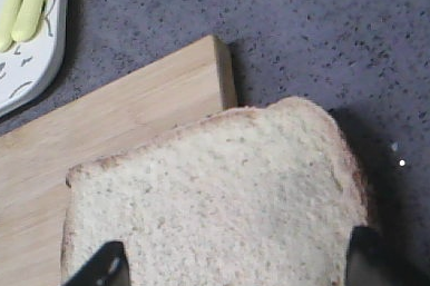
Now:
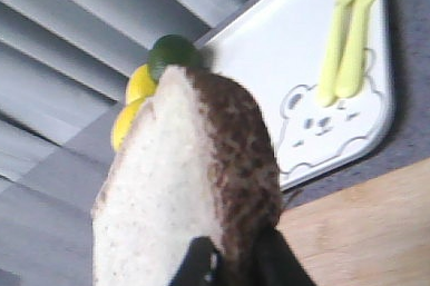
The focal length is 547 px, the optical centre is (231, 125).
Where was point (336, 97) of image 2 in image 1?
[14, 41]
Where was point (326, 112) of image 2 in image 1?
[3, 58]
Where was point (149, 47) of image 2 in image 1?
out of view
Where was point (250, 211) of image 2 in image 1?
moved
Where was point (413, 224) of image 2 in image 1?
[58, 164]
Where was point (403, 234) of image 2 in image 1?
[48, 175]
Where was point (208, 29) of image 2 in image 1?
out of view
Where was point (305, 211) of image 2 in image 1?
out of view
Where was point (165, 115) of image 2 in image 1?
out of view
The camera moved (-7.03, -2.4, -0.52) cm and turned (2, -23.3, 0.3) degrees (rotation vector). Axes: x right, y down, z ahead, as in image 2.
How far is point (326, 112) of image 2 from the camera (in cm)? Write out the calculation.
In image 1: (3, 58)
Lens distortion: small
With the camera's turn undone = (3, 58) rotated by (-2, 23.3, -0.3) degrees = (238, 82)
Parallax in x = 238 - 326 = -88 px
Pixels from centre = 238 - 231 = 7 px
Depth = (focal length * move right - pixels from centre * move ahead) / parallax = (547 * (-7.03) - 7 * (-0.52)) / (-88) = (-3845.41 - (-3.64)) / (-88) = -3841.77 / (-88) = 43.7 cm
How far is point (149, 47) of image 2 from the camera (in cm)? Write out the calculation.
In image 1: out of view, so can't triangulate
Estimated depth ~ 77.6 cm
